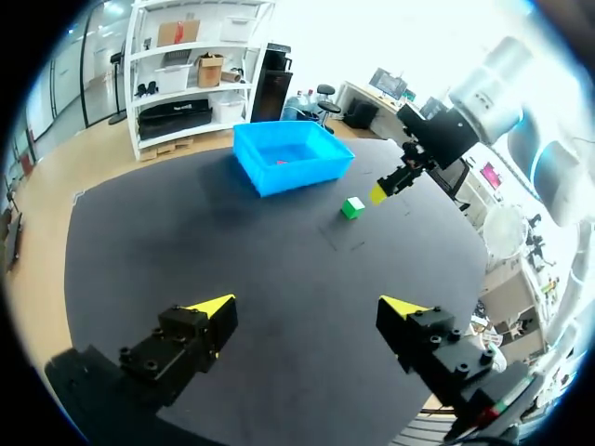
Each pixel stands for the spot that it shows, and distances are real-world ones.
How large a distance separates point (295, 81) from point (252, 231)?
2.300m

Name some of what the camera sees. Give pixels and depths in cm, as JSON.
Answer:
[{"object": "blue box", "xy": [293, 171], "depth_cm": 34.0}, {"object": "green cube", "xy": [352, 207], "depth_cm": 37.1}, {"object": "dark mat", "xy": [243, 252], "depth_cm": 27.6}]

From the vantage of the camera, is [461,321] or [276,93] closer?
[461,321]

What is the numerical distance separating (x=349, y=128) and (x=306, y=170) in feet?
8.915

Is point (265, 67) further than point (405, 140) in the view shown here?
No

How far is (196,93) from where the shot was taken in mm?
1318

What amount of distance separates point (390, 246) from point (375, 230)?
4.5cm

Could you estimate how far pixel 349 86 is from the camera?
2.250 metres

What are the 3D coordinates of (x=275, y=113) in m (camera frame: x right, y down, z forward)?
(-0.339, -1.253, 1.880)

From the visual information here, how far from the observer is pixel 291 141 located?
477 millimetres

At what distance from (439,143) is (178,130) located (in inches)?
72.61

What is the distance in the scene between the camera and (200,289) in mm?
222

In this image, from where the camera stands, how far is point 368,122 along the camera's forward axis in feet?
8.950

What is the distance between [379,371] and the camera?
214mm

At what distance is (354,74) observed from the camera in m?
2.115

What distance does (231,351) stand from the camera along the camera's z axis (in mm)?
188

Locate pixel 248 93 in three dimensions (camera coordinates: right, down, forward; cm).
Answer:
(-54.5, -126.9, 147.6)

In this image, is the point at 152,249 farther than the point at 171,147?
No
